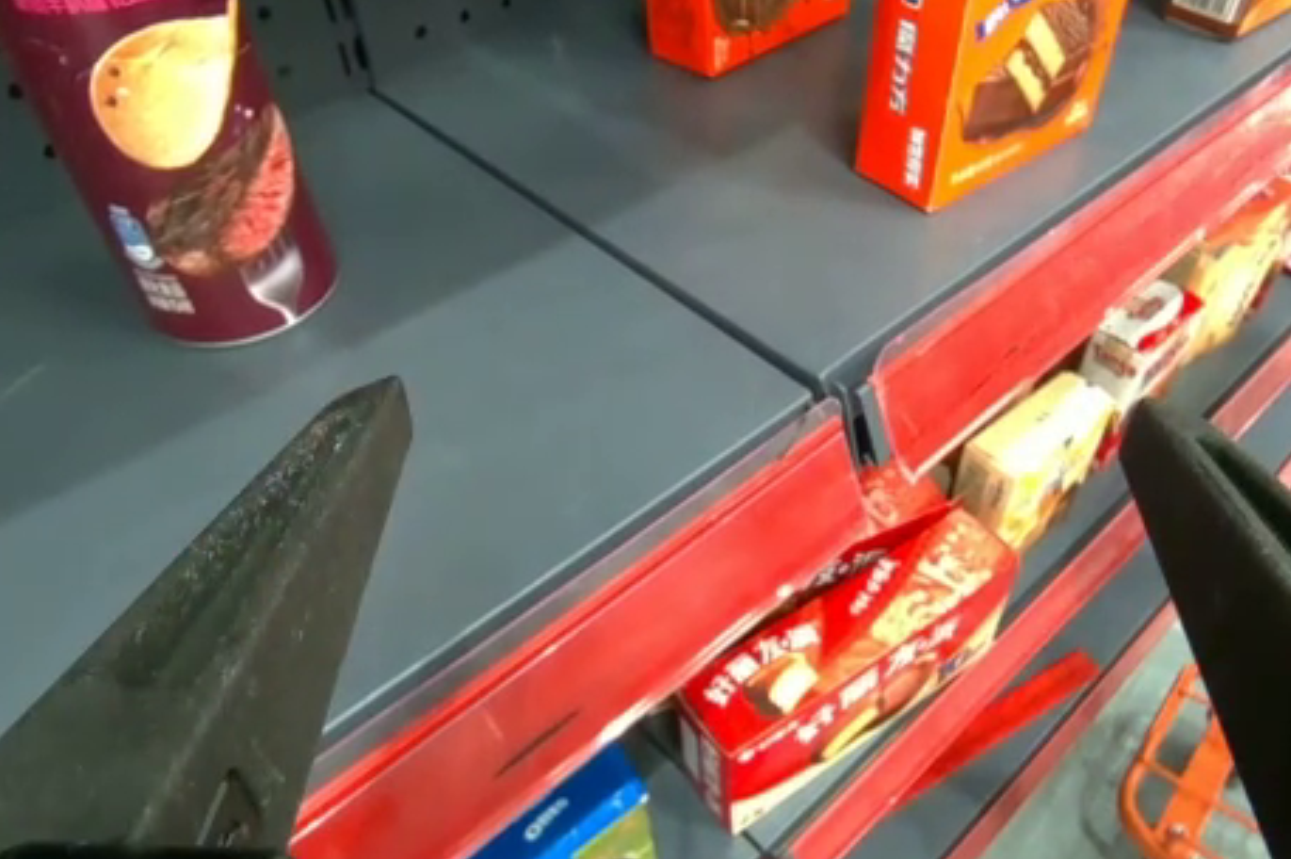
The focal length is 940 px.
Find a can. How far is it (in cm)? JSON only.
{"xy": [117, 24], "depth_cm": 23.0}
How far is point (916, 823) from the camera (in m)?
0.961
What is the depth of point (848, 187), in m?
0.359
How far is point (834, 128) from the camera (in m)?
0.389
